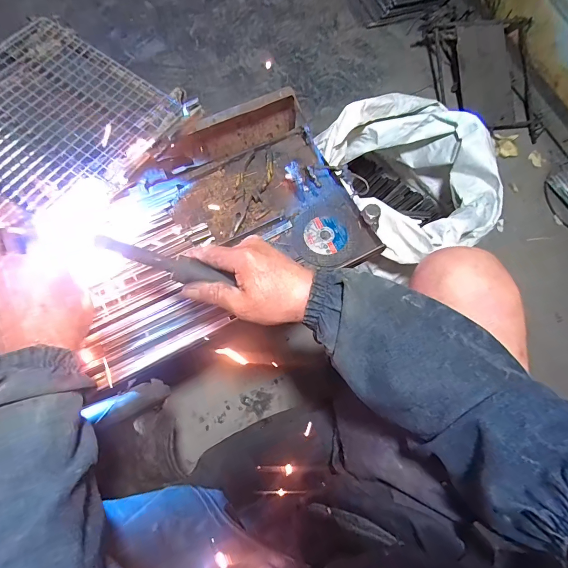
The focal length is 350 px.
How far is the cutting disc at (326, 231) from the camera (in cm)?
52.4
